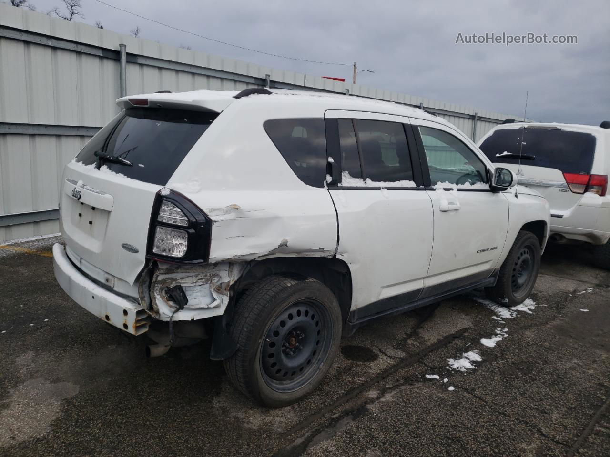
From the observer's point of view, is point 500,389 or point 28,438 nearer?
point 28,438

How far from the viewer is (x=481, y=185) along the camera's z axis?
406 cm

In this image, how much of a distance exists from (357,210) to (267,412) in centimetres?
137

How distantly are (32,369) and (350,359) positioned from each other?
2.23m

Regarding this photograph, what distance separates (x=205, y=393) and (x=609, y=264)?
6.07 meters

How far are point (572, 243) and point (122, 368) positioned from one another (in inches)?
230

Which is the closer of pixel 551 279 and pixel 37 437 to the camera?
pixel 37 437

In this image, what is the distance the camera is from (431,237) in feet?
11.4

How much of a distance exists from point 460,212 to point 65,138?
5.69 metres

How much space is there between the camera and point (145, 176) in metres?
2.52

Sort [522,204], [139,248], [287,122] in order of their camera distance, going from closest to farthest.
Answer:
[139,248] < [287,122] < [522,204]

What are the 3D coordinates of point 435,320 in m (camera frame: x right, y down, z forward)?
(1.25, 0.88, 4.43)

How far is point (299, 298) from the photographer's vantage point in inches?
107

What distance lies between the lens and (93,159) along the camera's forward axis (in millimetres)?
2967

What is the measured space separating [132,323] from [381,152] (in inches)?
78.2

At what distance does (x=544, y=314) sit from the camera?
4.75 m

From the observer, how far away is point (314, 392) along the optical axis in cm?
306

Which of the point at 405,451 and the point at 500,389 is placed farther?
the point at 500,389

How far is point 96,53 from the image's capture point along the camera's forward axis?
22.1ft

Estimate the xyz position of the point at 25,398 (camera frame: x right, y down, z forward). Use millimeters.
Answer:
(-1706, 1035, 2822)

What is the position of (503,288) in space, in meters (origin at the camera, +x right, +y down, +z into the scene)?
(2.00, 0.60, 4.66)

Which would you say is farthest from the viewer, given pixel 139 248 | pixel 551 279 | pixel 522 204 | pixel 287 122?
pixel 551 279

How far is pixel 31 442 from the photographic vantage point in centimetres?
244
